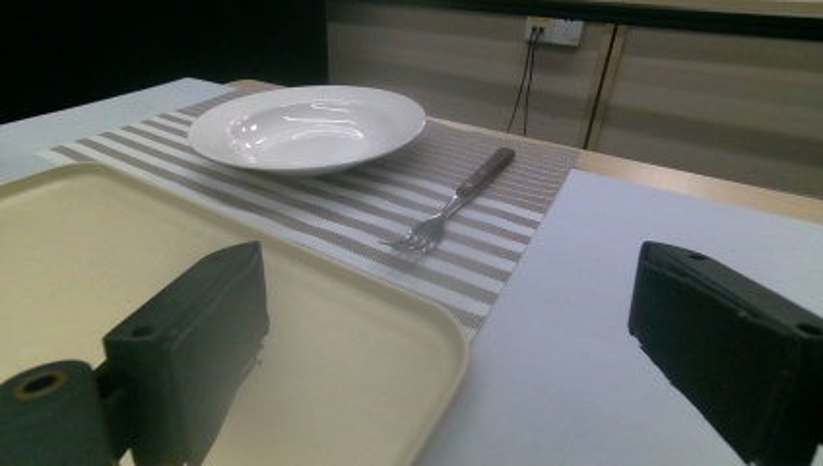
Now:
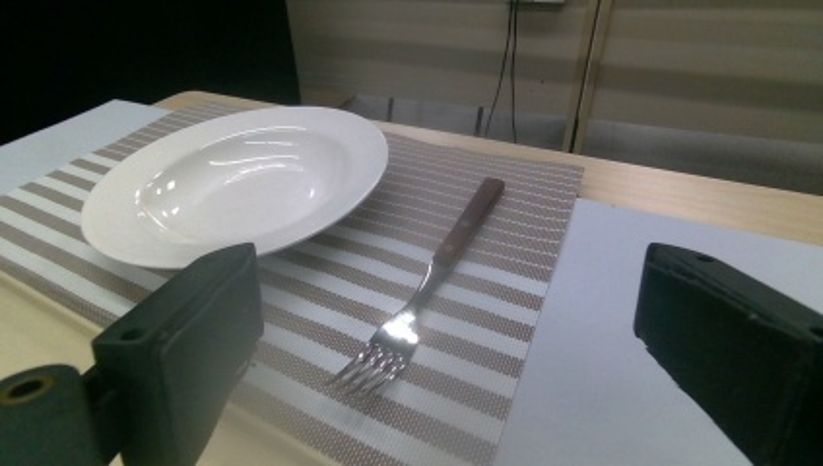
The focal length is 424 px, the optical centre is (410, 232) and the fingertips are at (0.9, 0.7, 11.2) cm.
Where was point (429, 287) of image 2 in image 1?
[452, 208]
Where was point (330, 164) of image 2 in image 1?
[377, 127]
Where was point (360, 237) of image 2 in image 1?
[397, 177]
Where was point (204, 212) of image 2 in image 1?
[276, 148]
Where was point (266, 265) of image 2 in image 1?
[324, 188]
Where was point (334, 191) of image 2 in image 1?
[380, 142]
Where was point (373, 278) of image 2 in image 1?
[408, 201]
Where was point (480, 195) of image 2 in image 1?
[495, 156]
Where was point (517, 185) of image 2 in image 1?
[524, 157]
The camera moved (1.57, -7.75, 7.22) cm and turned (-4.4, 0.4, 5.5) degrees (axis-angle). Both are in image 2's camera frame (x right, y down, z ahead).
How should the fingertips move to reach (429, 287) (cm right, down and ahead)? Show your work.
Match in image 1: (452, 208)
Lens distortion: small
With the camera's turn undone = (452, 208) rotated by (4.4, -0.4, -5.5) degrees = (445, 171)
Disparity in y = 171 − 287 = -116 px
Pixels from centre = 171 − 232 = -61 px
Depth = (focal length × move down − pixels from centre × move ahead) ÷ disparity = (424 × (-7.75) − (-61) × 7.22) ÷ (-116) = (-3286 − (-440.42)) ÷ (-116) = -2845.58 ÷ (-116) = 24.5 cm
Right of the camera = (x − centre x) × depth ÷ focal length = (429 − 410) × 24.5 ÷ 424 = 1.1 cm
Down from the camera = (y − centre y) × depth ÷ focal length = (287 − 232) × 24.5 ÷ 424 = 3.2 cm
Offset = (right, down, depth) − fingertips = (1.1, 3.2, 24.5) − (0.9, 0.7, 11.2) = (0.2, 2.5, 13.3) cm
Is that point where the fingertips would close? no
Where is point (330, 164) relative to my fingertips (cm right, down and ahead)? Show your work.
Match in image 1: (377, 127)
Lens distortion: small
With the camera's turn undone = (377, 127) rotated by (4.4, -0.4, -5.5) degrees = (362, 96)
Disparity in y = 96 − 164 = -68 px
Pixels from centre = 96 − 232 = -136 px
Depth = (focal length × move down − pixels from centre × move ahead) ÷ disparity = (424 × (-7.75) − (-136) × 7.22) ÷ (-68) = (-3286 − (-981.92)) ÷ (-68) = -2304.08 ÷ (-68) = 33.9 cm
Right of the camera = (x − centre x) × depth ÷ focal length = (330 − 410) × 33.9 ÷ 424 = -6.4 cm
Down from the camera = (y − centre y) × depth ÷ focal length = (164 − 232) × 33.9 ÷ 424 = -5.4 cm
Offset = (right, down, depth) − fingertips = (-6.4, -5.4, 33.9) − (0.9, 0.7, 11.2) = (-7.3, -6.1, 22.7) cm
Is that point where the fingertips would close? no
